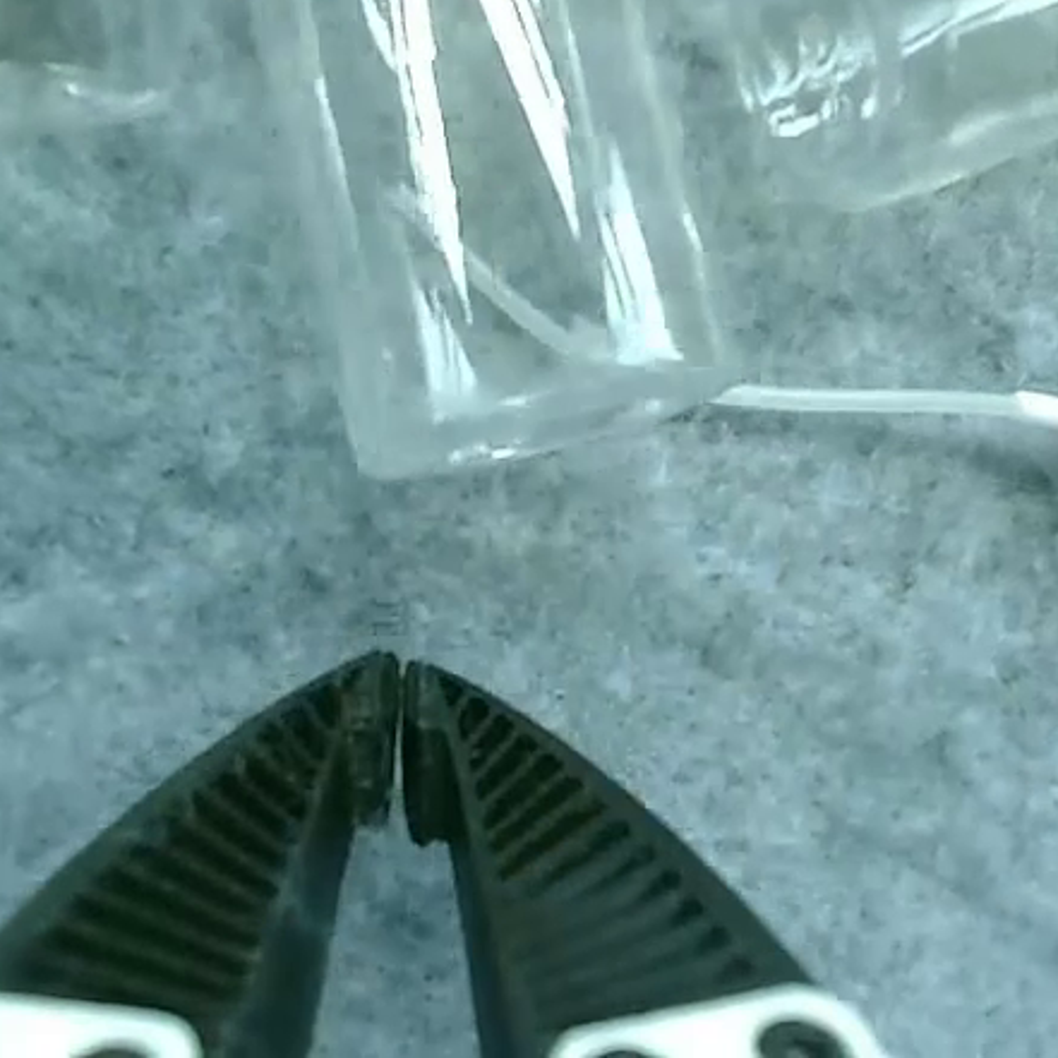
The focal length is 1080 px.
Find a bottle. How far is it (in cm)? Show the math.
Position in the image: (478, 111)
Endpoints: (304, 200), (678, 113)
Apparent span = √((678 - 304)² + (200 - 113)²) = 384 px
True span ≈ 5.2 cm
Distance from the camera = focal length · true span / apparent span = 1080 · 5.2 / 384 = 14.6 cm
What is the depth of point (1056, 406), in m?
0.147
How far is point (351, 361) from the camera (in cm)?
13.5
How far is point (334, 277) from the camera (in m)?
0.135
